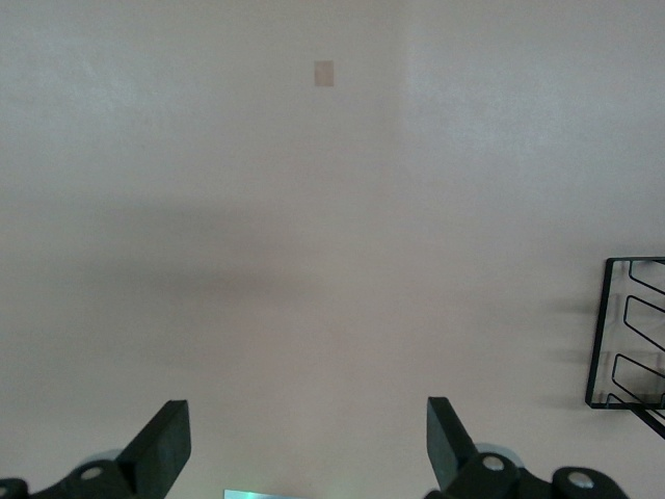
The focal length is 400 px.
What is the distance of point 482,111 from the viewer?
502mm

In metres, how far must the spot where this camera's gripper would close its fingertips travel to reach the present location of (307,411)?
0.48

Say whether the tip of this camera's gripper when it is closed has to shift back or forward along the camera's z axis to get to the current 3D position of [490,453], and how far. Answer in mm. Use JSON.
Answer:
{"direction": "back", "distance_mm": 55}

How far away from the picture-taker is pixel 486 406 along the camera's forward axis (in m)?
0.60

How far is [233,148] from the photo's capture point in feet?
1.71

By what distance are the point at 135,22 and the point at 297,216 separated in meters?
0.31

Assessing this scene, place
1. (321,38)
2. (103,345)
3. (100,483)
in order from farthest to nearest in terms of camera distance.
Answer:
(103,345) > (321,38) > (100,483)

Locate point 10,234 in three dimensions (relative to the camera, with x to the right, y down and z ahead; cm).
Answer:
(-45.1, -2.7, 55.4)

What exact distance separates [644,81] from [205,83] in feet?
1.78

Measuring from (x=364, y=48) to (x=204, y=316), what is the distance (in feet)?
1.36

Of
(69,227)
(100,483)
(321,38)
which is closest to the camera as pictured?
(100,483)

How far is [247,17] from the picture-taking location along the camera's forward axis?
0.48 meters

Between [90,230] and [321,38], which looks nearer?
[321,38]

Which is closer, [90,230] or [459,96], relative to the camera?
[459,96]

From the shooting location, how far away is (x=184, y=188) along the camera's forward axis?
0.53 metres

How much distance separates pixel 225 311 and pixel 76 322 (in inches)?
8.81

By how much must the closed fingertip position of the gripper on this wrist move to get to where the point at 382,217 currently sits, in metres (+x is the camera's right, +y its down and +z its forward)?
(0.073, -0.110, 0.373)

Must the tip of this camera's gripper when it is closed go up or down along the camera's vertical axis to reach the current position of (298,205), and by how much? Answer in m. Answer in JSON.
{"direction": "up", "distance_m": 0.127}

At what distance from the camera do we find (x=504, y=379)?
58.7 cm

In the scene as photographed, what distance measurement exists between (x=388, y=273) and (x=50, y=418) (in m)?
0.57

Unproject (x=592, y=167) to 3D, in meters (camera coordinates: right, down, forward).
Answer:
(0.332, -0.111, 0.515)

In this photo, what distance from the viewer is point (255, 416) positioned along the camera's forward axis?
61.1cm

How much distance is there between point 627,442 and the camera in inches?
23.88

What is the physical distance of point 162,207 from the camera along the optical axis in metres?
0.54

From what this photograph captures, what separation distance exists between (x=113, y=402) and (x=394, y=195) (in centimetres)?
52.3

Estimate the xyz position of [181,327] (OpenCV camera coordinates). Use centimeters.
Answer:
(-22.3, 10.7, 58.1)
